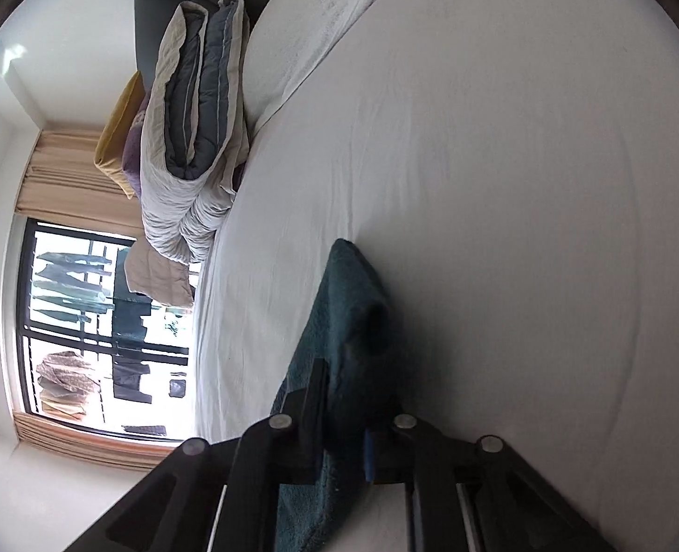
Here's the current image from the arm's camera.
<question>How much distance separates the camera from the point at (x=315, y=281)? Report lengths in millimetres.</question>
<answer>about 175 mm</answer>
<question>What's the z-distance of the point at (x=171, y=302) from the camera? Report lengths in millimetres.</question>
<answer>about 1800 mm</answer>
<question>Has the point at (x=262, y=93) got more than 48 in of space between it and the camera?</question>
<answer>nope</answer>
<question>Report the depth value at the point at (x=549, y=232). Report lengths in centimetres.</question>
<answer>about 6.2 cm</answer>
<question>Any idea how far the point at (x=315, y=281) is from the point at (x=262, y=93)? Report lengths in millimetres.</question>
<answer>about 512 mm</answer>
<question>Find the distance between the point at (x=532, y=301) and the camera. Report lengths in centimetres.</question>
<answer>about 6.4 cm</answer>
